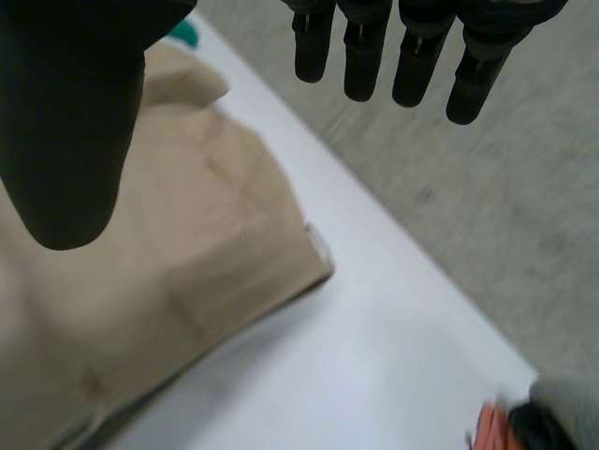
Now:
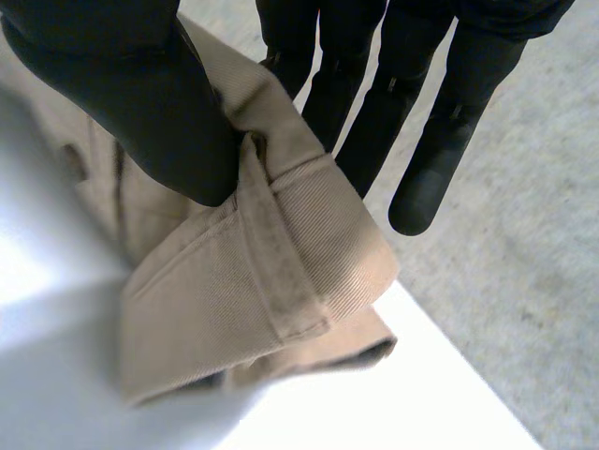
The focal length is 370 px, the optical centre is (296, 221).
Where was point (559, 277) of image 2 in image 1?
[560, 238]
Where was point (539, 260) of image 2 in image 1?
[543, 223]
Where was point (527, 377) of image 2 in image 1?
[531, 322]
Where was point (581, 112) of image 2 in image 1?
[584, 88]
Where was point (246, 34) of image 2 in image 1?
[274, 27]
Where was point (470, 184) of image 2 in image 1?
[480, 158]
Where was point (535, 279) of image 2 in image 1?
[539, 240]
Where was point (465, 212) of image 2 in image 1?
[476, 183]
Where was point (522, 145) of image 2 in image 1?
[528, 121]
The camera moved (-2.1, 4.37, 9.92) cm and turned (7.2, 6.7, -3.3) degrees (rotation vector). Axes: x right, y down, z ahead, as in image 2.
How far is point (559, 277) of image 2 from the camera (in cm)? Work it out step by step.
Same point in image 1: (560, 238)
Lens distortion: small
Corrected for the turn = (560, 238) rotated by (-7.2, -6.7, 3.3) degrees = (500, 295)
Parallax in x = 500 - 559 = -59 px
Pixels from centre = 500 - 296 = 204 px
Depth = (focal length * move right - pixels from centre * move ahead) / parallax = (370 * (-2.1) - 204 * 9.92) / (-59) = (-777 - 2023.68) / (-59) = -2800.68 / (-59) = 47.5 cm
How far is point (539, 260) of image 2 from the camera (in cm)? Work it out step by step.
Same point in image 1: (543, 223)
Lens distortion: small
Corrected for the turn = (543, 223) rotated by (-7.2, -6.7, 3.3) degrees = (485, 280)
Parallax in x = 485 - 539 = -54 px
Pixels from centre = 485 - 296 = 189 px
Depth = (focal length * move right - pixels from centre * move ahead) / parallax = (370 * (-2.1) - 189 * 9.92) / (-54) = (-777 - 1874.88) / (-54) = -2651.88 / (-54) = 49.1 cm
